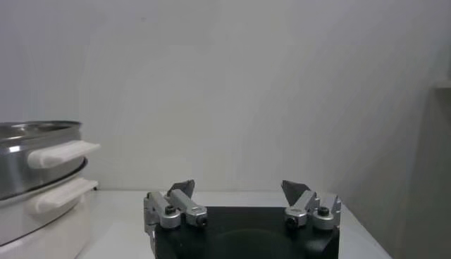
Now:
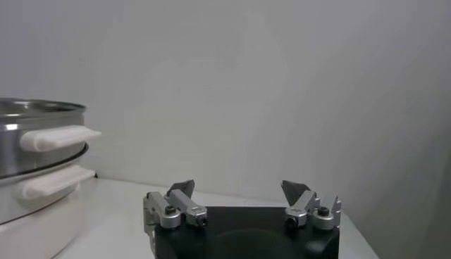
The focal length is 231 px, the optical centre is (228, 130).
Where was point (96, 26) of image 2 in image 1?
[82, 43]
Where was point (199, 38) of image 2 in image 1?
[182, 45]
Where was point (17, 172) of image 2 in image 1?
[26, 190]
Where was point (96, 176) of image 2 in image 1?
[96, 188]
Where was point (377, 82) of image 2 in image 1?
[353, 70]
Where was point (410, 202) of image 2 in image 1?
[396, 177]
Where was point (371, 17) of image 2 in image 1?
[340, 10]
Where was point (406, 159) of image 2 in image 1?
[387, 138]
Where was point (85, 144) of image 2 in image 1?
[84, 158]
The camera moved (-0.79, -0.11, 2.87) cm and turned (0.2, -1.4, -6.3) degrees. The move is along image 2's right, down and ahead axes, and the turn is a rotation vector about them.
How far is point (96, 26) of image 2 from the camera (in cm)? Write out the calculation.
Same point in image 1: (82, 43)
Lens distortion: small
Without the rotation = (82, 43) rotated by (-0.2, 1.4, 6.3) degrees = (100, 30)
Parallax in x = 100 - 96 = 4 px, too small to triangulate
Depth ≈ 59.6 cm
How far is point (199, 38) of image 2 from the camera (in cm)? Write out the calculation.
Same point in image 1: (182, 45)
Lens distortion: small
Without the rotation = (182, 45) rotated by (-0.2, 1.4, 6.3) degrees = (197, 42)
Parallax in y = 42 - 38 = 4 px, too small to triangulate
Depth ≈ 56.1 cm
